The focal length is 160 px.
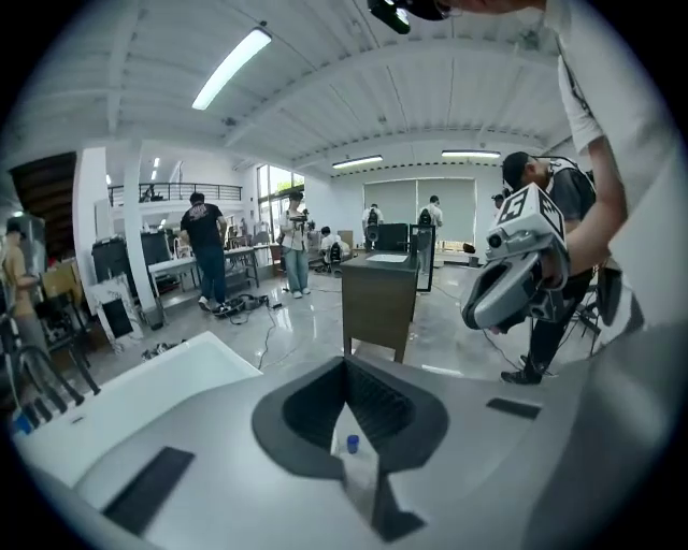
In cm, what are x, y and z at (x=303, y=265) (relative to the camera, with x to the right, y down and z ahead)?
(-59.4, -13.3, 244.7)

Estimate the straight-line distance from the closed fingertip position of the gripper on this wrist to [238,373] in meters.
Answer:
0.549

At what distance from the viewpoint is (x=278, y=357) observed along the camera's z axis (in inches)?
47.91

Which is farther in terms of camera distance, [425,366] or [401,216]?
[401,216]

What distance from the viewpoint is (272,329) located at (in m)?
1.627

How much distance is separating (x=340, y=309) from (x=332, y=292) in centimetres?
63.7

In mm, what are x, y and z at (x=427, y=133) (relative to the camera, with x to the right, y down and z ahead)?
(1588, -2641, 2257)

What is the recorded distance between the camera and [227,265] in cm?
265.8

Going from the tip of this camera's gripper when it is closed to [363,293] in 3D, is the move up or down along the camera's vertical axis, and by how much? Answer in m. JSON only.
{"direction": "down", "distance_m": 0.071}

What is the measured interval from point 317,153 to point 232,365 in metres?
4.340

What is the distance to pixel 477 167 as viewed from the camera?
128.78 inches

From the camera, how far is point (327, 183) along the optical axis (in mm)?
5179

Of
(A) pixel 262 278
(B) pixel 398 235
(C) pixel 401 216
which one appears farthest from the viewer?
(C) pixel 401 216

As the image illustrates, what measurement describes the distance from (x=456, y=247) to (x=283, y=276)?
4.998 meters

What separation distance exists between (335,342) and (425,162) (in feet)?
16.800

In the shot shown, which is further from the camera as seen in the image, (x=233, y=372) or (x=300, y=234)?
(x=300, y=234)

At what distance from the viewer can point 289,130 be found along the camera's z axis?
233.1 centimetres

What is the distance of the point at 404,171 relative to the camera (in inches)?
167.35

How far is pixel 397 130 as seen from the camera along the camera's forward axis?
2392 millimetres

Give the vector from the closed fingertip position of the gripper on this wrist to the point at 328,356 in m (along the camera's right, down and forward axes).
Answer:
(-0.122, 0.614, 1.127)

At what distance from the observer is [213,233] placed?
68.34 inches

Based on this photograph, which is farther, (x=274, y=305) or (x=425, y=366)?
(x=274, y=305)

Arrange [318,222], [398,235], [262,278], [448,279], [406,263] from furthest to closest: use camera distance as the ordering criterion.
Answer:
[318,222] > [262,278] > [448,279] > [398,235] > [406,263]

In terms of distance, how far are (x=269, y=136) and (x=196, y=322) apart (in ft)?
11.251

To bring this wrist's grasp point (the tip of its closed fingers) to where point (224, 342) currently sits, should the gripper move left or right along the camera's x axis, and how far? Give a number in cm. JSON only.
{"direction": "left", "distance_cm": 120.9}

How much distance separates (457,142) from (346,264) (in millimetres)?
3746

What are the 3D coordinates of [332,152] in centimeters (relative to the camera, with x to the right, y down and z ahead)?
(-22.1, -281.9, 320.2)
